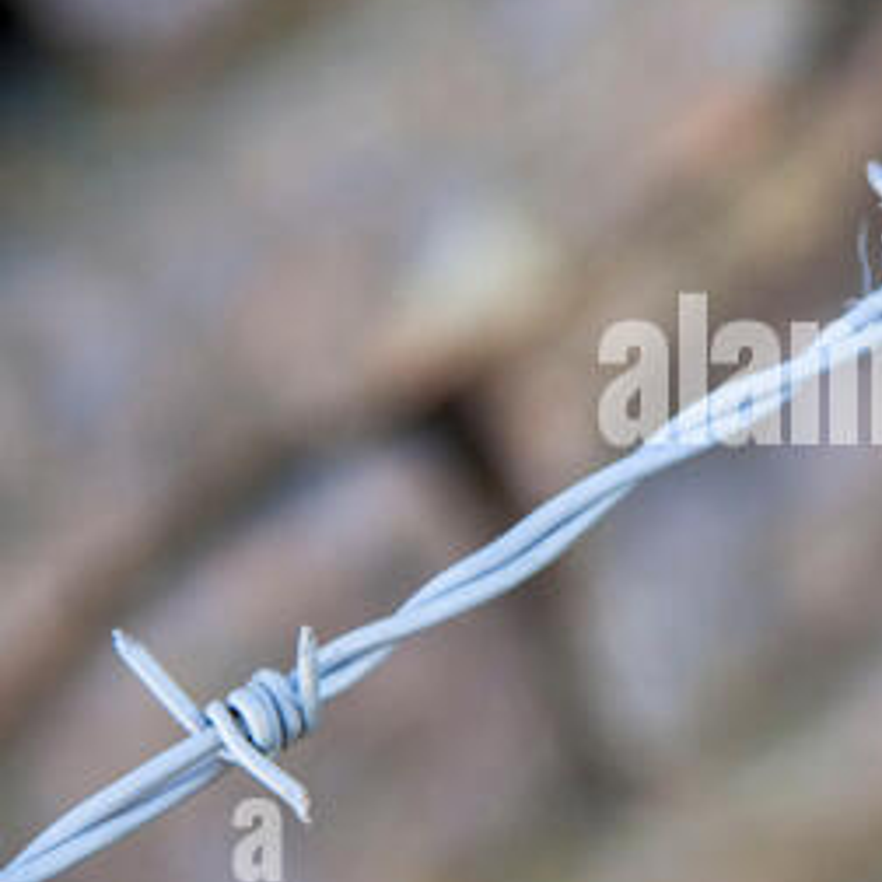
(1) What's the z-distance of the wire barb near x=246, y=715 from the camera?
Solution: It's 10.4 inches away.
